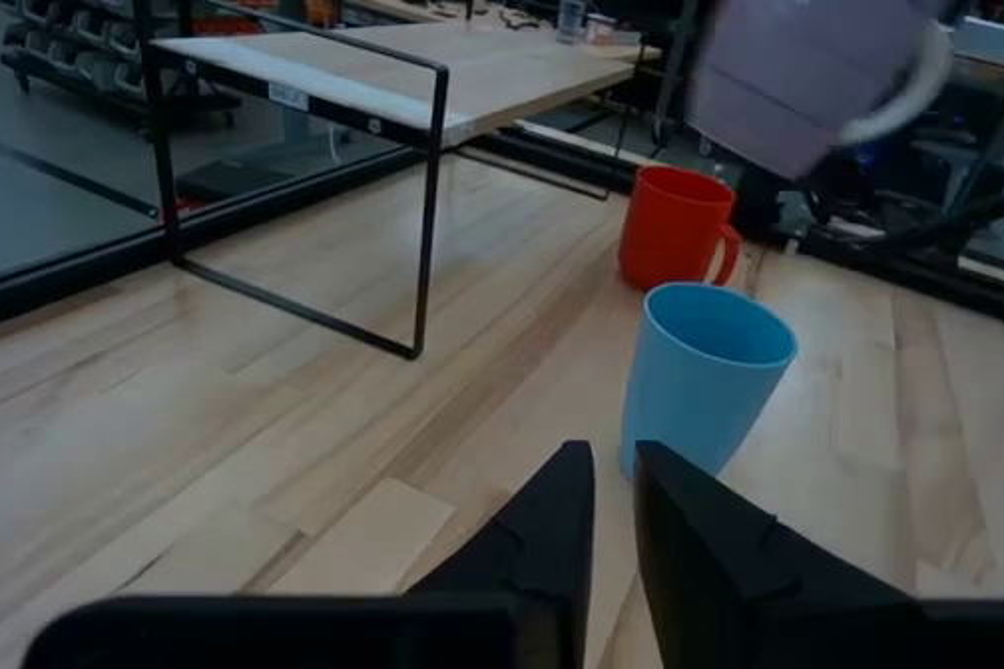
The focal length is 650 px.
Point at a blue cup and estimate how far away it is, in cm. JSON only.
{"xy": [696, 369], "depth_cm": 29.2}
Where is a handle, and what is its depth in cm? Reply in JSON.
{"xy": [730, 237], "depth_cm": 50.0}
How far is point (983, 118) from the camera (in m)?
2.286
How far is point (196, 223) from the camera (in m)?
0.470
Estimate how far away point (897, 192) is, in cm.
256.1
